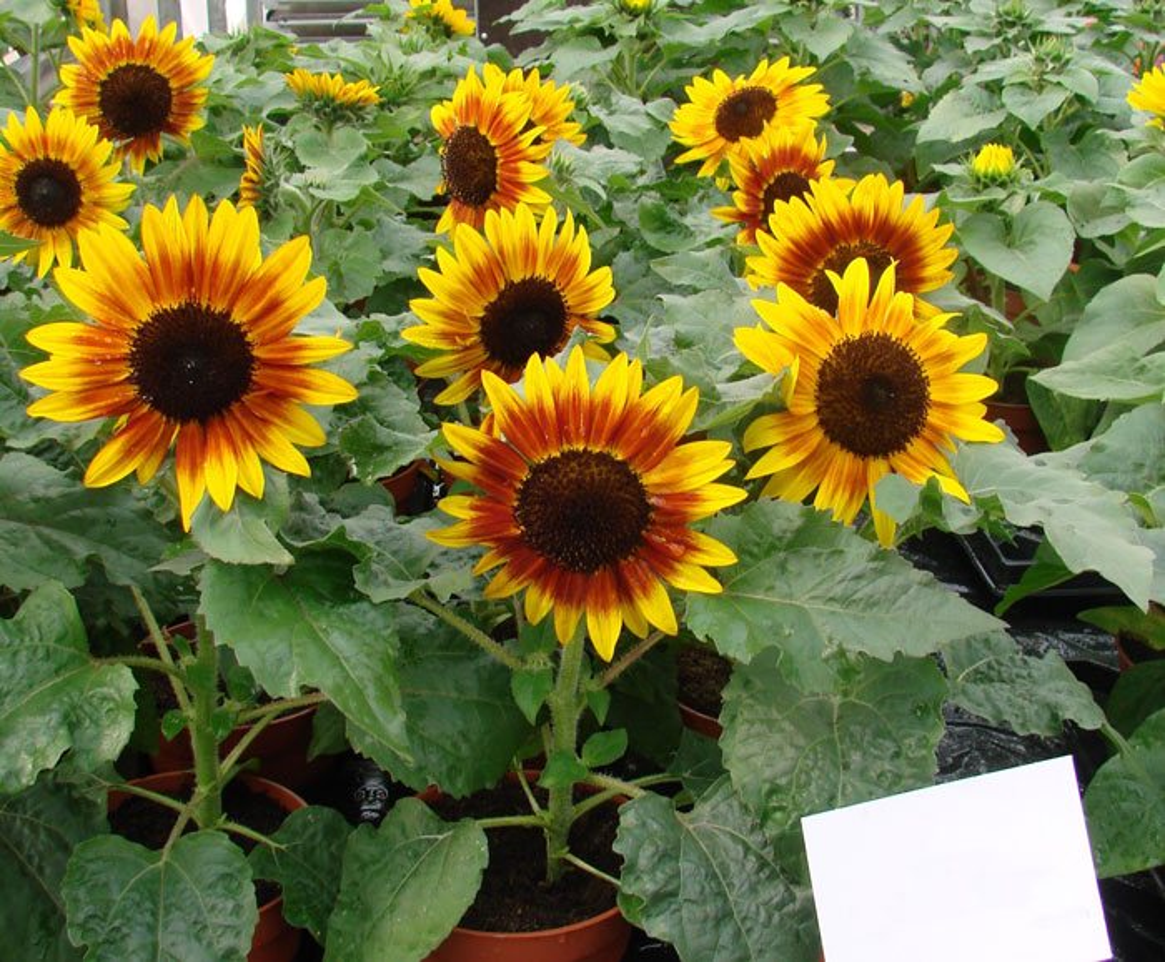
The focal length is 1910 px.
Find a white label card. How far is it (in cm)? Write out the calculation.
Location: (961, 874)
Endpoints: (814, 881), (1090, 867)
Apparent size = sqrt((1090 - 814)**2 + (881 - 867)**2) = 276 px
Physical size ~ 13.2 cm
Depth = focal length * physical size / apparent size = 1910 * 13.2 / 276 = 91.3 cm
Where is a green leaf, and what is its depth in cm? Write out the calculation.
Location: (821, 595)
Endpoints: (694, 595), (1001, 624)
Apparent size = sqrt((1001 - 694)**2 + (624 - 595)**2) = 308 px
Physical size ~ 15.7 cm
Depth = focal length * physical size / apparent size = 1910 * 15.7 / 308 = 97.4 cm
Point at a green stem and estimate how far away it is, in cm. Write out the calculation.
Location: (563, 748)
Endpoints: (553, 881), (576, 631)
Apparent size = sqrt((576 - 553)**2 + (881 - 631)**2) = 251 px
Physical size ~ 14.2 cm
Depth = focal length * physical size / apparent size = 1910 * 14.2 / 251 = 108.1 cm
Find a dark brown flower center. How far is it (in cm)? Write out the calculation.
Location: (583, 510)
Endpoints: (516, 500), (649, 521)
Apparent size = sqrt((649 - 516)**2 + (521 - 500)**2) = 135 px
Physical size ~ 6.7 cm
Depth = focal length * physical size / apparent size = 1910 * 6.7 / 135 = 94.8 cm
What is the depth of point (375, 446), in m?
1.030
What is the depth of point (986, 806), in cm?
91.8
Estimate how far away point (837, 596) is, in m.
0.983
